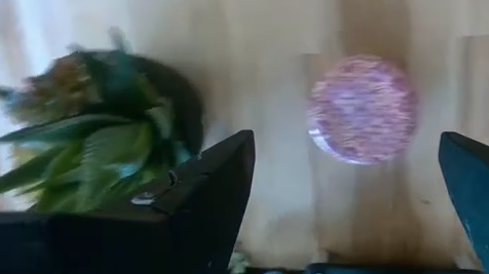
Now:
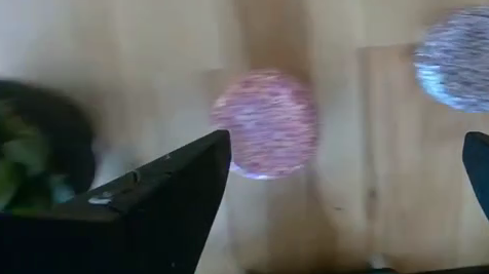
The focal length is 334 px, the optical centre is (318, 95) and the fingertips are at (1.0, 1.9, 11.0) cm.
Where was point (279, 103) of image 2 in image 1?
[379, 90]
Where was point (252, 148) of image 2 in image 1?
[349, 132]
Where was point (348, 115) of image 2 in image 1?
[446, 106]
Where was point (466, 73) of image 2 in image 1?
out of view
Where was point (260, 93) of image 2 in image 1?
[360, 79]
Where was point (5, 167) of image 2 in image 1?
[145, 131]
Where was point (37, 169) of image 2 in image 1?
[167, 134]
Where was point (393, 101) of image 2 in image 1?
out of view
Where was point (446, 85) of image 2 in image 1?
out of view
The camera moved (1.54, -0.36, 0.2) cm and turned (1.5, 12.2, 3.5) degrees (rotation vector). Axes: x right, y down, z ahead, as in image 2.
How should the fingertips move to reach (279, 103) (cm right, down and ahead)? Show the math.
In image 1: (379, 90)
Lens distortion: small
Without the rotation = (379, 90) rotated by (-1.5, -12.2, -3.5) degrees = (307, 97)
Shift in x = 307 − 279 = 28 px
Pixels from centre = 307 − 318 = -11 px
Depth = (focal length × move right − pixels from centre × move ahead) ÷ shift = (334 × 1.54 − (-11) × 0.2) ÷ 28 = (514.36 − (-2.2)) ÷ 28 = 516.56 ÷ 28 = 18.4 cm
Right of the camera = (x − centre x) × depth ÷ focal length = (279 − 318) × 18.4 ÷ 334 = -2.1 cm
Down from the camera = (y − centre y) × depth ÷ focal length = (103 − 95) × 18.4 ÷ 334 = 0.4 cm
From the fingertips = (right, down, depth) − fingertips = (-2.1, 0.4, 18.4) − (1.0, 1.9, 11.0) = (-3.1, -1.5, 7.4) cm
Between the fingers? no
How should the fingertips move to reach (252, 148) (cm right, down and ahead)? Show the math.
In image 1: (349, 132)
Lens distortion: small
Without the rotation = (349, 132) rotated by (-1.5, -12.2, -3.5) degrees = (280, 141)
Shift in x = 280 − 252 = 28 px
Pixels from centre = 280 − 318 = -38 px
Depth = (focal length × move right − pixels from centre × move ahead) ÷ shift = (334 × 1.54 − (-38) × 0.2) ÷ 28 = (514.36 − (-7.6)) ÷ 28 = 521.96 ÷ 28 = 18.6 cm
Right of the camera = (x − centre x) × depth ÷ focal length = (252 − 318) × 18.6 ÷ 334 = -3.7 cm
Down from the camera = (y − centre y) × depth ÷ focal length = (148 − 95) × 18.6 ÷ 334 = 3.0 cm
From the fingertips = (right, down, depth) − fingertips = (-3.7, 3.0, 18.6) − (1.0, 1.9, 11.0) = (-4.7, 1.1, 7.6) cm
Between the fingers? no
